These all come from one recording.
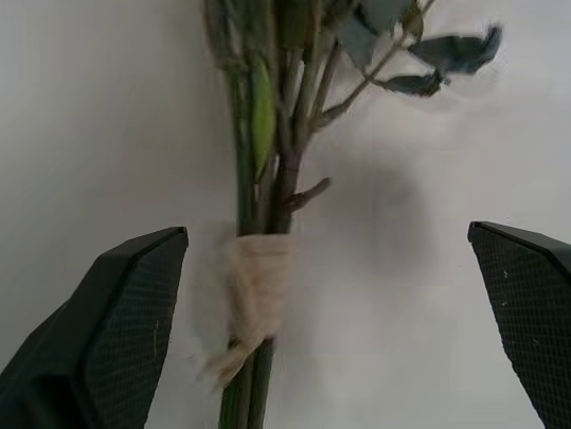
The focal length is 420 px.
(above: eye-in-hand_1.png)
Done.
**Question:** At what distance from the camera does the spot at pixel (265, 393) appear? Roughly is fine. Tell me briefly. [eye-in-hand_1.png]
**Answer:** The spot at pixel (265, 393) sits 4 in from the camera.

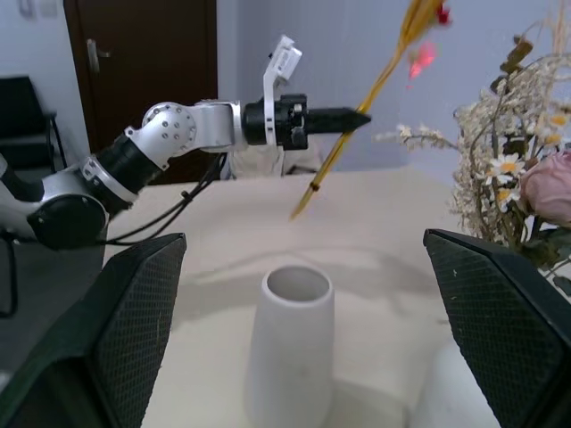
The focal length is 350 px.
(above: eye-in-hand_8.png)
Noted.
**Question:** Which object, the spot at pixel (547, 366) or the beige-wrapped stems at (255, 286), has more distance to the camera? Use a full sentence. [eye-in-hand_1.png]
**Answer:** Between the spot at pixel (547, 366) and the beige-wrapped stems at (255, 286), the one lying at greater depth is the beige-wrapped stems at (255, 286).

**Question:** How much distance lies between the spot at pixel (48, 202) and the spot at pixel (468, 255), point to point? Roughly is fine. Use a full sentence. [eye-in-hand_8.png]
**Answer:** The actual distance between the spot at pixel (48, 202) and the spot at pixel (468, 255) is close to 14 in.

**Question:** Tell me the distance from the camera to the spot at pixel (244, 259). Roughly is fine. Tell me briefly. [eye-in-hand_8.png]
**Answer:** The spot at pixel (244, 259) sits 21 in from the camera.

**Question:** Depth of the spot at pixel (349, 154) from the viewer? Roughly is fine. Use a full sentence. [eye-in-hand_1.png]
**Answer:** The estimated depth of the spot at pixel (349, 154) from the camera is 5 in.

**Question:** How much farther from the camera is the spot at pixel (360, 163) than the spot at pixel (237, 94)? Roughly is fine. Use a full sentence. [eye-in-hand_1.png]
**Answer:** Seen from the camera, the spot at pixel (360, 163) lies further off than the spot at pixel (237, 94) by about 1 in.

